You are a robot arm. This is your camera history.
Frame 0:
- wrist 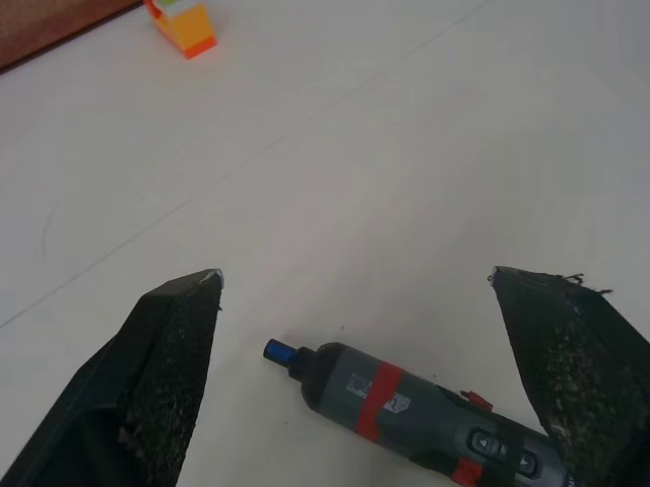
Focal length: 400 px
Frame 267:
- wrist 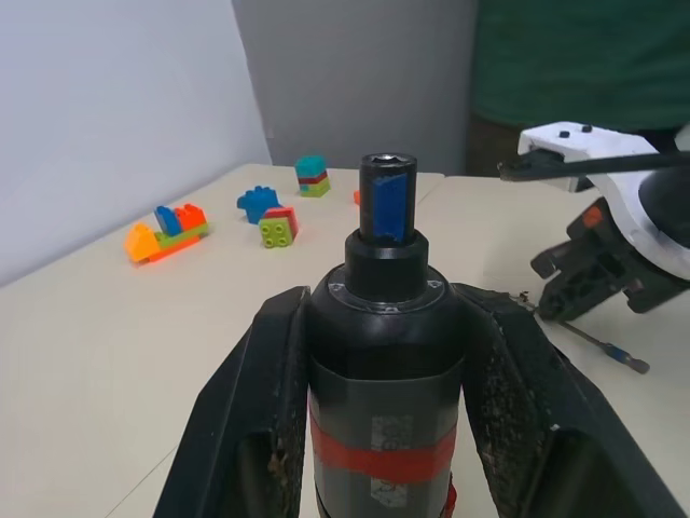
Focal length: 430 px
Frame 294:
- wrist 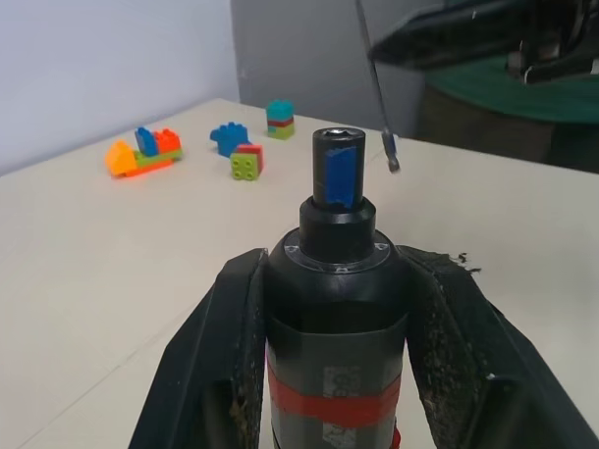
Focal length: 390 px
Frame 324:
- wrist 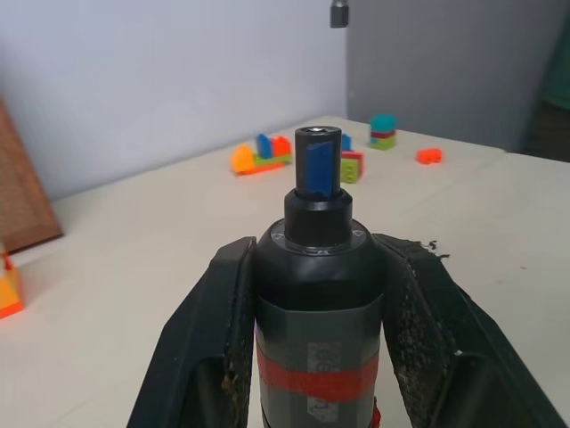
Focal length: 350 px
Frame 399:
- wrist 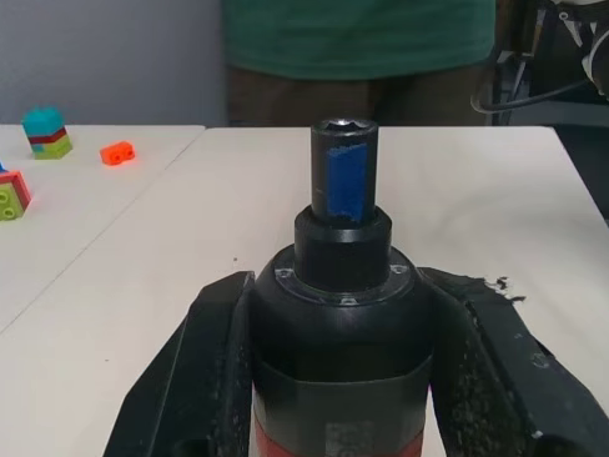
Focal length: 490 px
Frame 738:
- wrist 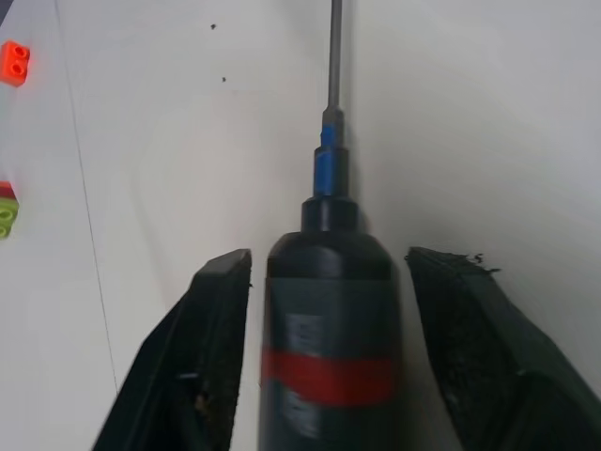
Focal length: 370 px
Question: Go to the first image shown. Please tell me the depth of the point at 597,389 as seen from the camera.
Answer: Roughly 0.064 m.

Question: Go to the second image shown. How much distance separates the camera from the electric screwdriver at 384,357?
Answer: It's about 0.076 m away.

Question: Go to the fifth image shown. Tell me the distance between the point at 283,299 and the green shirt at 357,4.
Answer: About 0.632 m.

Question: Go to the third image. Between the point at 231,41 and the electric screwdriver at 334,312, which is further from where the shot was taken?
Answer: The point at 231,41.

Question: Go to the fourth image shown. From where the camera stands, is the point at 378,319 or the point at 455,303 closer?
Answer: The point at 455,303 is the nearer one.

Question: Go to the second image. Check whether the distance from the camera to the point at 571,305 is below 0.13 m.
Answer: No

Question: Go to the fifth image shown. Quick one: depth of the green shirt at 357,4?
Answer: 0.633 m, roughly.

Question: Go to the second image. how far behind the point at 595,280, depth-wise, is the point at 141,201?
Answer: Approximately 0.461 m.

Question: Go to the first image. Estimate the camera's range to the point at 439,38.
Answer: I'd say 0.320 m.

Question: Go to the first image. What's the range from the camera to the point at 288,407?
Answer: Its depth is about 0.182 m.

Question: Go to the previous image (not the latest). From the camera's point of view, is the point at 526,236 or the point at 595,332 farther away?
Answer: It's the point at 526,236.

